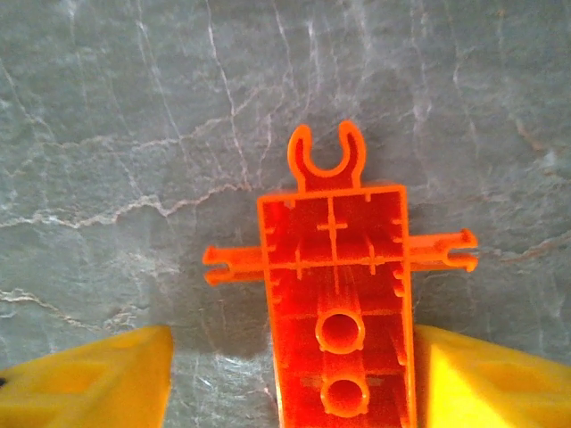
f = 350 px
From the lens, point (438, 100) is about 90 mm away.
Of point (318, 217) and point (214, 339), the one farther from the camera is point (214, 339).
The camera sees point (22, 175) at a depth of 105 mm.
